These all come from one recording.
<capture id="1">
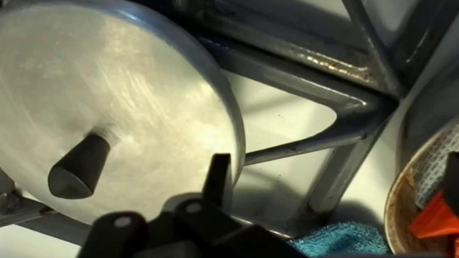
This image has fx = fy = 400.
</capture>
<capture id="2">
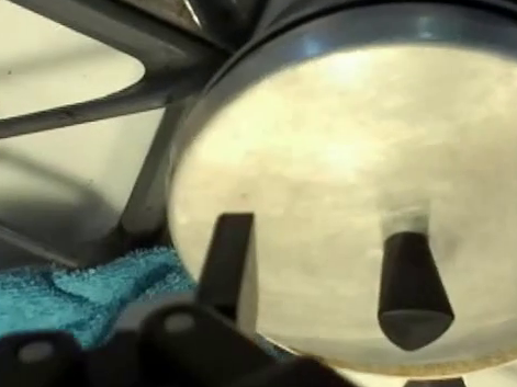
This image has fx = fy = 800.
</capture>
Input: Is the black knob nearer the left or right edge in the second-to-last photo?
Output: left
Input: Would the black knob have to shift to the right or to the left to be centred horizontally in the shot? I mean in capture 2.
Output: left
